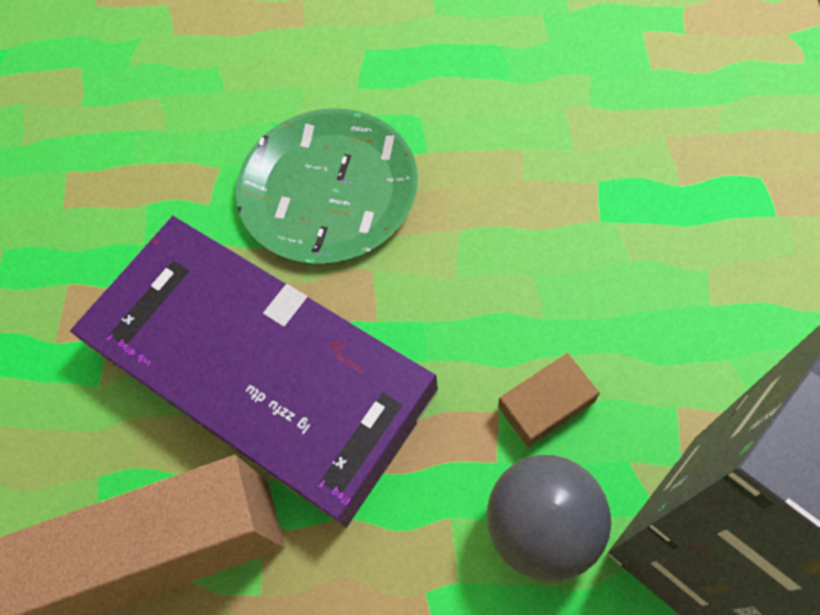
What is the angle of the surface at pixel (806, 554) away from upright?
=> around 0 degrees
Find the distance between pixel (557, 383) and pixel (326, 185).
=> around 222 mm
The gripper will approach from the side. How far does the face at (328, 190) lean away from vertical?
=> around 90 degrees
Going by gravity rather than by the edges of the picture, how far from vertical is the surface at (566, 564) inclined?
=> around 34 degrees
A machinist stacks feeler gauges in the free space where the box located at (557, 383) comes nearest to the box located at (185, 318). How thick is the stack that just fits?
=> around 38 mm
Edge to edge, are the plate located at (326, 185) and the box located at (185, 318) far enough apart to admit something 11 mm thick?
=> yes
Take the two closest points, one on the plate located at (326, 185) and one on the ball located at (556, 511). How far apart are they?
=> around 177 mm
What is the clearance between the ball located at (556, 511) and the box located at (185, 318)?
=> around 62 mm
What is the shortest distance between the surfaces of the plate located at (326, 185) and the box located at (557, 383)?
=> around 136 mm
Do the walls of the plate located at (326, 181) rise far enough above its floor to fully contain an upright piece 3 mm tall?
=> yes
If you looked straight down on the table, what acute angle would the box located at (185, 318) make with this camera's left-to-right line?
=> around 34 degrees
